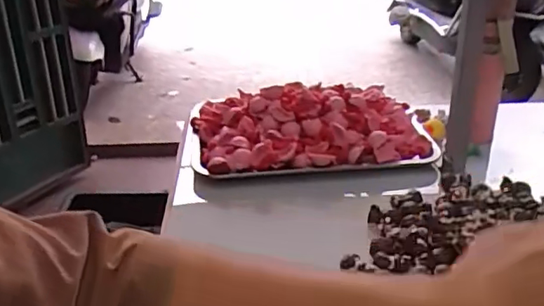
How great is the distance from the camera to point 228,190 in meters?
0.73

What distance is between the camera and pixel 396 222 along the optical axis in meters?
0.61

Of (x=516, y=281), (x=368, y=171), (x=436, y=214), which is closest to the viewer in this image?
(x=516, y=281)

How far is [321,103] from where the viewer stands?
79.5 centimetres

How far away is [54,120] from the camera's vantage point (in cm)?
212.0

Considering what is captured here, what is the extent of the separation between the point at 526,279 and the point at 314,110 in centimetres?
48.4

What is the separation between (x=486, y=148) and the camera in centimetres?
81.6

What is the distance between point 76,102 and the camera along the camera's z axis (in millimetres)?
2185

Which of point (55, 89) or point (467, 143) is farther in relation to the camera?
point (55, 89)

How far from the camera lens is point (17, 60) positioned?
1909 mm

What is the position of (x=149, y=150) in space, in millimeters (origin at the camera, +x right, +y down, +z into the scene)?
(-509, -13, 2331)

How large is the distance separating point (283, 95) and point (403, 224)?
0.945 feet

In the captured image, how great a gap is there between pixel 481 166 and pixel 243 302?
0.55 m

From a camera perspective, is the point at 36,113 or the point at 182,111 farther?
the point at 182,111

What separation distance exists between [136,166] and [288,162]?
1680mm

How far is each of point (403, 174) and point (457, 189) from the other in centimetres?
9.2

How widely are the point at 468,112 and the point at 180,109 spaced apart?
2175mm

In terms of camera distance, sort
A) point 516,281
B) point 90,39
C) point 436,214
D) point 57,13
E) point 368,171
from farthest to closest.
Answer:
1. point 90,39
2. point 57,13
3. point 368,171
4. point 436,214
5. point 516,281

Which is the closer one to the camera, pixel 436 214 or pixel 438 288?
pixel 438 288

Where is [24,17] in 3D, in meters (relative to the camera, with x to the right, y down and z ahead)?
(-0.835, -0.457, 1.893)

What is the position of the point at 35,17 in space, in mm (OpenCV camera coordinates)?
(-815, -467, 1932)

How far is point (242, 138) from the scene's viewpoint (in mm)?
748

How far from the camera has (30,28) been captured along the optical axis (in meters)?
1.91
